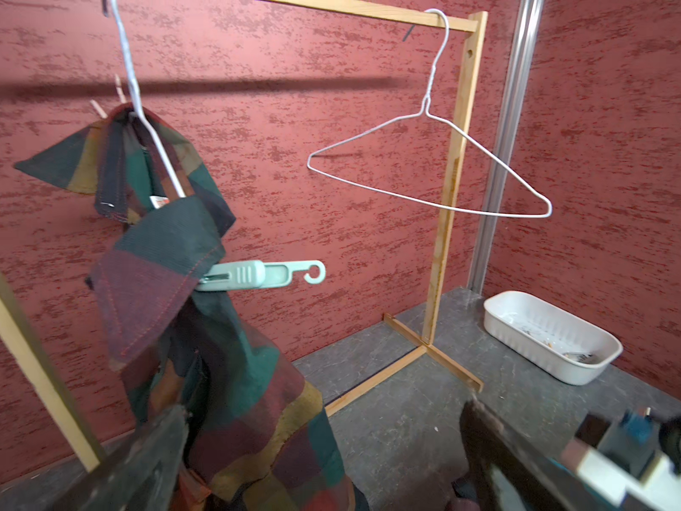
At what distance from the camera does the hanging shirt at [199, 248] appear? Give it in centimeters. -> It's about 16 cm away.
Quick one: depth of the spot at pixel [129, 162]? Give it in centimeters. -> Estimated at 25 cm.
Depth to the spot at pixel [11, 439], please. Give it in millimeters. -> 426 mm from the camera.
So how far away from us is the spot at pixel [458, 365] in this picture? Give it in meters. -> Looks like 0.64 m.
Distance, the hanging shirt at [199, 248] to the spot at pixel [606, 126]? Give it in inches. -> 33 in
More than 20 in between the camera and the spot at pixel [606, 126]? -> Yep.
